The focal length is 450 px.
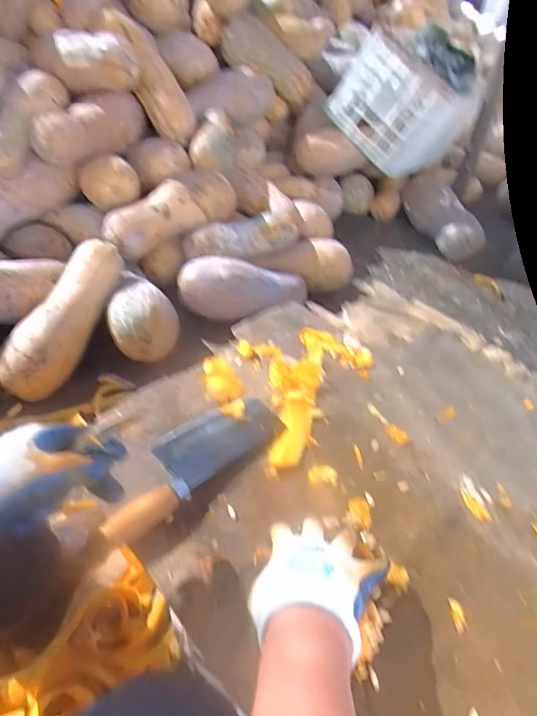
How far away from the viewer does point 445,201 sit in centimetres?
164.4

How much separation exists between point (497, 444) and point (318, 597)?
392 mm

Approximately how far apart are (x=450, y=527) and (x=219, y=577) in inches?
10.85

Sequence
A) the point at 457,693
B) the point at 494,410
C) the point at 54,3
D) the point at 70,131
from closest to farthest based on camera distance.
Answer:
the point at 457,693
the point at 494,410
the point at 70,131
the point at 54,3

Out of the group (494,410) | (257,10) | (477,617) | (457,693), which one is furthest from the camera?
(257,10)

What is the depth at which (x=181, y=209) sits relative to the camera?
47.71 inches

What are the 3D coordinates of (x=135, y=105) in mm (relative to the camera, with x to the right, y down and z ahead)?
(-379, -720, 1275)

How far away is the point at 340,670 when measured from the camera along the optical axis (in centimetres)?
29.7

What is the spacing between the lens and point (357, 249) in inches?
73.88

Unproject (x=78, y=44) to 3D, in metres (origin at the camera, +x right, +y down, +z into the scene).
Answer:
(-0.504, -0.831, 1.181)

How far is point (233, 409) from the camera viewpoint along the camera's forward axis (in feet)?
2.088

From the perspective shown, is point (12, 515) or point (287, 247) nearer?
point (12, 515)

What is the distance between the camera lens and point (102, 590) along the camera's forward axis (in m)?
0.679

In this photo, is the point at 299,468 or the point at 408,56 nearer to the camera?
the point at 299,468

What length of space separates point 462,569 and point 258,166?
1.555 meters

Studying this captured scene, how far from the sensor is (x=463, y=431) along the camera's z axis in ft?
2.098

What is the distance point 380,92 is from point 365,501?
1.492 meters

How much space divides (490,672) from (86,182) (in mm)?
1250

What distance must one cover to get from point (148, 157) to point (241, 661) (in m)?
1.305

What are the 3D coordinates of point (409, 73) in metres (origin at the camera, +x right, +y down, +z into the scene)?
(0.459, -0.927, 1.455)

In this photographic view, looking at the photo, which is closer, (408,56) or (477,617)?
(477,617)

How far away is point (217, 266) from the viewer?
1157mm

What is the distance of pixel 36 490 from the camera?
0.344 m
